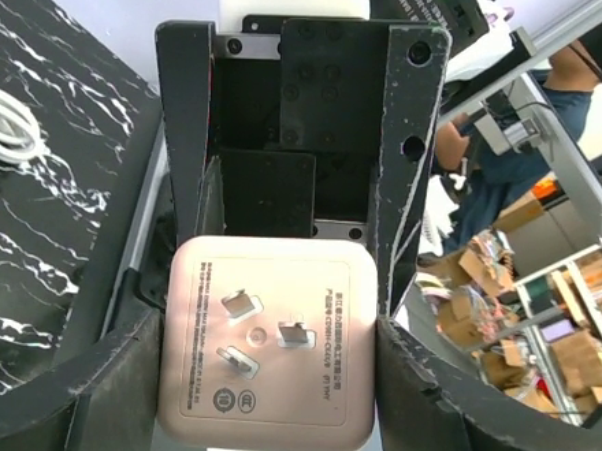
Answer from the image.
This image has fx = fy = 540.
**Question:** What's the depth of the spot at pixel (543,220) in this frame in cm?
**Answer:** 406.6cm

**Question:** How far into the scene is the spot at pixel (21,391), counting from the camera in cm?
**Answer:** 8.3cm

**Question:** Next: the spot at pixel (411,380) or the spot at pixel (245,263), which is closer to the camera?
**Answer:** The spot at pixel (411,380)

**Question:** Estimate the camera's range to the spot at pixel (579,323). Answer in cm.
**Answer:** 367.0cm

